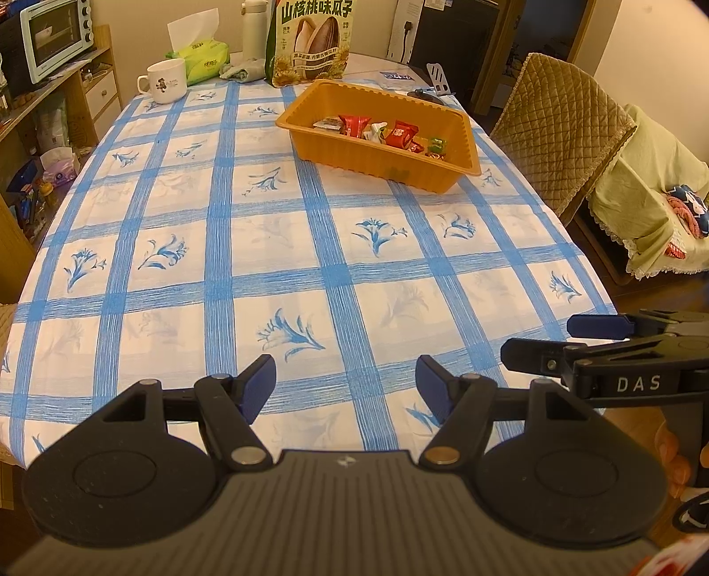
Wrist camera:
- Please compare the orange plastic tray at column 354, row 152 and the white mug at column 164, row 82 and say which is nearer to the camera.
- the orange plastic tray
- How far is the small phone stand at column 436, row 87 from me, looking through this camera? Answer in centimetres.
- 62.2 centimetres
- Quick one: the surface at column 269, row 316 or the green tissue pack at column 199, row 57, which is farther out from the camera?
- the green tissue pack at column 199, row 57
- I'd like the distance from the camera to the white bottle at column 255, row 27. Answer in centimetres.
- 64.2 centimetres
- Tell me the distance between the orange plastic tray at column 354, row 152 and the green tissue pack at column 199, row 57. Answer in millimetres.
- 516 millimetres
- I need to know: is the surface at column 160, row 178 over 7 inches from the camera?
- yes
